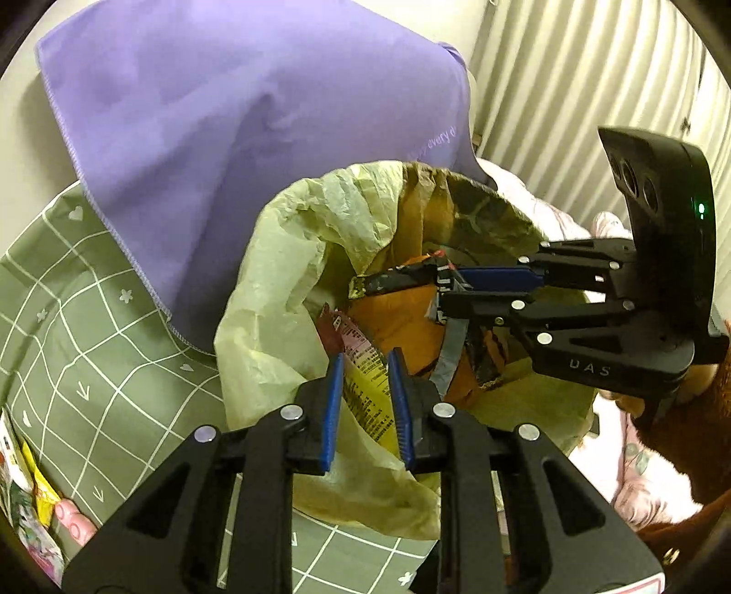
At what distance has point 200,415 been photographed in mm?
162

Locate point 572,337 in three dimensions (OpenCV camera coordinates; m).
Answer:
(0.091, 0.019, 0.095)

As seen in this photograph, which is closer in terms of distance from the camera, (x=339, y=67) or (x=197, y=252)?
(x=197, y=252)

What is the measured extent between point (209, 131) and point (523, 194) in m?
1.303

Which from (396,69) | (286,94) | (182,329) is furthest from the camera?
(396,69)

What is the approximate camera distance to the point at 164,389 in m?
0.158

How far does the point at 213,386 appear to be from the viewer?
19.0 centimetres

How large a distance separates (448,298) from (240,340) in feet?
0.367

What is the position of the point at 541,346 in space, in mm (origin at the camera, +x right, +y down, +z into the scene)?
(79, 24, 103)

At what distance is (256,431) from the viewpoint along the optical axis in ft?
0.218

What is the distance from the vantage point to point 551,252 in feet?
0.496

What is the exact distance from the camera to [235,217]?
181mm

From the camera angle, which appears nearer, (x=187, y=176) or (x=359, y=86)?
(x=187, y=176)

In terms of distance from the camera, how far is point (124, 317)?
17.8 cm

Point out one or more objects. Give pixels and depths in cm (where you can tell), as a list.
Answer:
- purple cloth [255, 110]: 15.1 cm
- green checked bedsheet [91, 329]
- yellow-and-pink printed wrapper [366, 389]: 16.7 cm

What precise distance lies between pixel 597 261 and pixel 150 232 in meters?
0.285

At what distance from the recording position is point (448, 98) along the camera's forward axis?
20.15 inches

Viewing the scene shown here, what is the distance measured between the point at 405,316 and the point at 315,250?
0.253 ft
